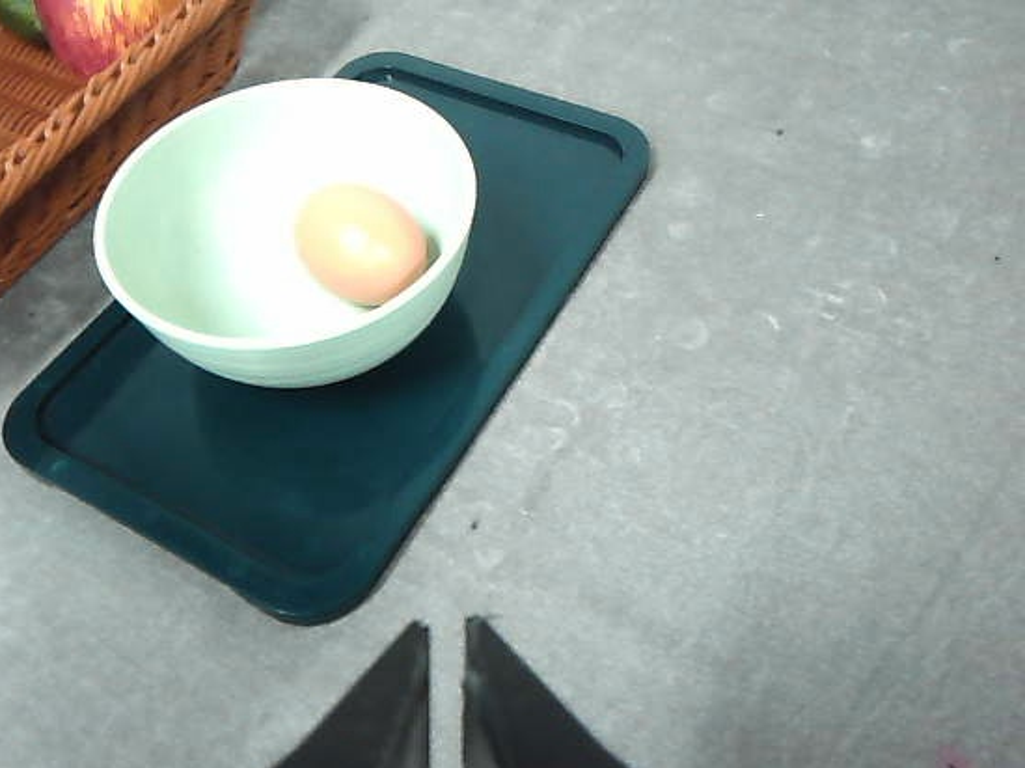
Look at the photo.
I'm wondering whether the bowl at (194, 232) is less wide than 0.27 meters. yes
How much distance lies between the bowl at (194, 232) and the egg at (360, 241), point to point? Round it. The 3D distance between the bowl at (194, 232) and the egg at (360, 241) comes to 0.07 meters.
